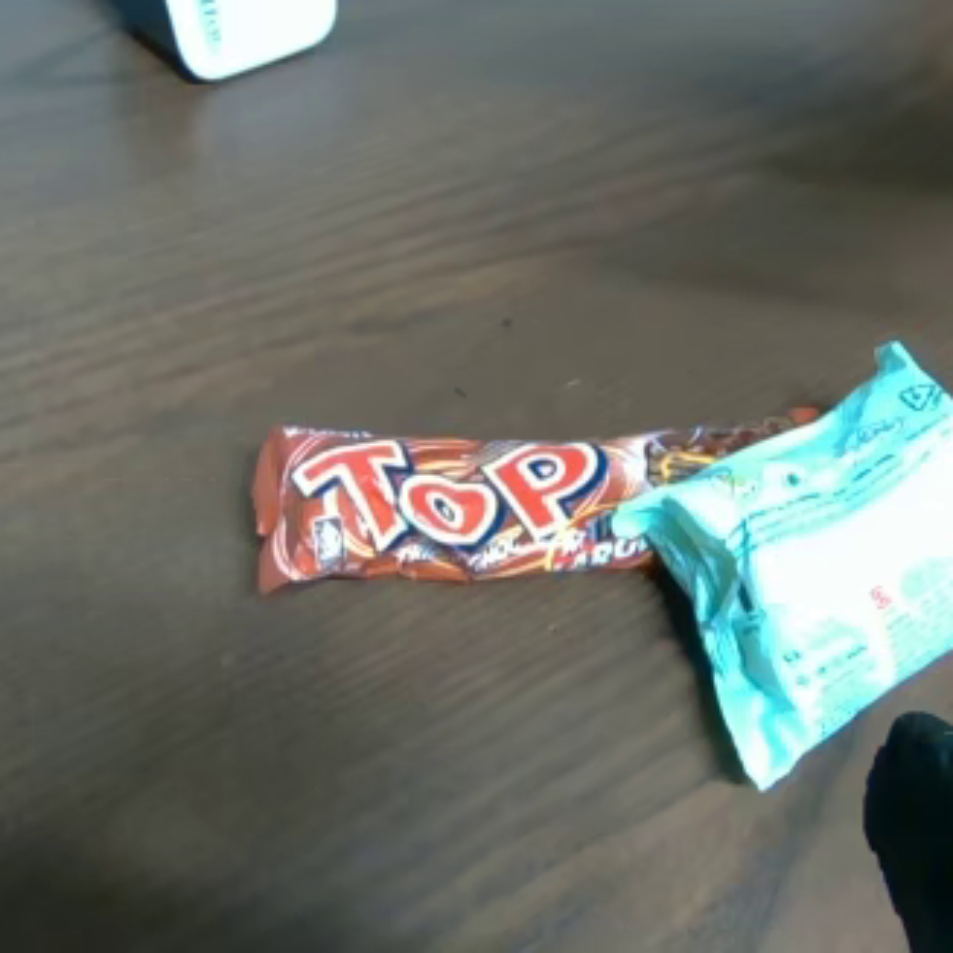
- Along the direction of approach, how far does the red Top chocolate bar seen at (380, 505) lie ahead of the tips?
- About 5.9 in.
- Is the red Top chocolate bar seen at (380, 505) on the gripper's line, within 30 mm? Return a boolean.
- False
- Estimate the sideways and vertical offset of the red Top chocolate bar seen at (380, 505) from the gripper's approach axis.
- Left 0.4 in and down 2.3 in.
